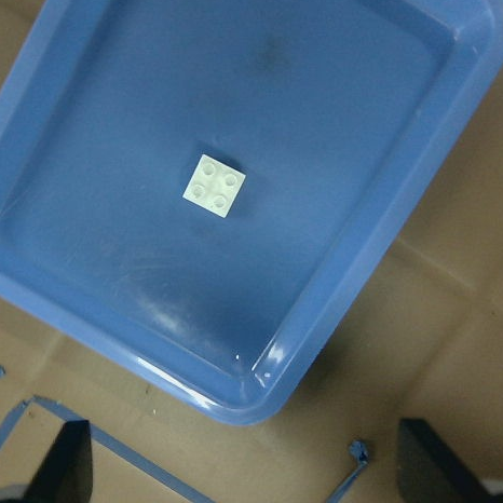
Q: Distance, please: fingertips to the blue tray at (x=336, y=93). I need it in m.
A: The fingertips are 0.257 m from the blue tray at (x=336, y=93).
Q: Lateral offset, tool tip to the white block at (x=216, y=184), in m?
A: For the white block at (x=216, y=184): 0.008 m to the left.
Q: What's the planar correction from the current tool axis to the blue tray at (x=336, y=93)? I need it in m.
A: The sideways and vertical offset from the gripper's axis to the blue tray at (x=336, y=93) is 0.074 m to the right and 0.141 m up.
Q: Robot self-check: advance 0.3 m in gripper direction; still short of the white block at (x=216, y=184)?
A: no
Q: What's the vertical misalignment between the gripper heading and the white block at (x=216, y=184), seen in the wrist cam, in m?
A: Estimate: 0.079 m up.
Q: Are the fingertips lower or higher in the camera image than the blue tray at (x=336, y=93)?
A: The fingertips are lower in the camera image.
